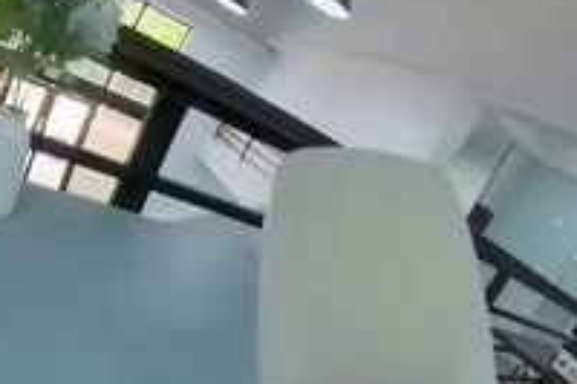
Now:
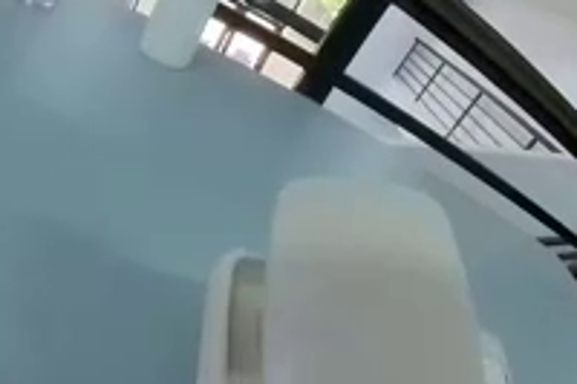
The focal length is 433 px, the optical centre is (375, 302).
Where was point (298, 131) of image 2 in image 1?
[124, 248]
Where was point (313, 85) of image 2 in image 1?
[128, 193]
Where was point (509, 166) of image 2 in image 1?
hidden
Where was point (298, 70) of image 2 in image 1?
[111, 182]
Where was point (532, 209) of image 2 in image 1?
hidden
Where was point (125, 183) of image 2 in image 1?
out of view
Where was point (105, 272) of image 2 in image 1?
out of view
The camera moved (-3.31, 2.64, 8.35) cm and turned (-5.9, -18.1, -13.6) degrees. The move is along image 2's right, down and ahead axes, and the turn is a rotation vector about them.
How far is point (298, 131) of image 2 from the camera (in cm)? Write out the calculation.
Same point in image 1: (124, 248)
Lens distortion: too large to triangulate
Depth by eye ≈ 50.0 cm
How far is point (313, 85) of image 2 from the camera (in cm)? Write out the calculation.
Same point in image 1: (128, 193)
Lens distortion: too large to triangulate
Depth by eye ≈ 71.7 cm
